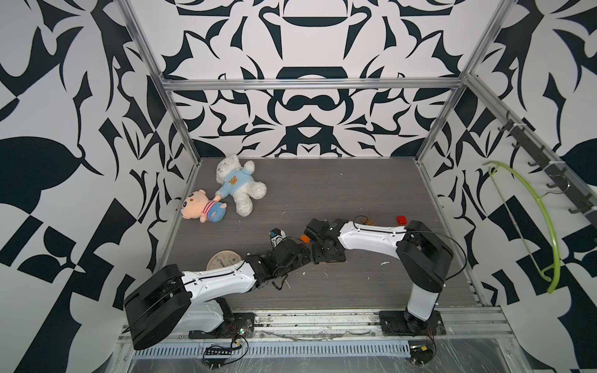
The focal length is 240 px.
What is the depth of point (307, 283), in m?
0.84
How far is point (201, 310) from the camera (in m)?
0.56
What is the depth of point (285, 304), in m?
0.80
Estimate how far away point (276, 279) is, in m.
0.85
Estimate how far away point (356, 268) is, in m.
0.88
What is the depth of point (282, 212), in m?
1.02
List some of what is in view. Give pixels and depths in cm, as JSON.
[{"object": "pink doll plush toy", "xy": [213, 210], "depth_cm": 94.5}, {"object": "white cable duct", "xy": [370, 348], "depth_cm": 72.0}, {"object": "aluminium frame", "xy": [269, 325], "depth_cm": 76.3}, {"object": "white teddy bear blue shirt", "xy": [244, 188], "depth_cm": 101.8}]
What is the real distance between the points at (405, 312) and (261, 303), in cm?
44.8
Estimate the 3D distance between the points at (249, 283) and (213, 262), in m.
0.34
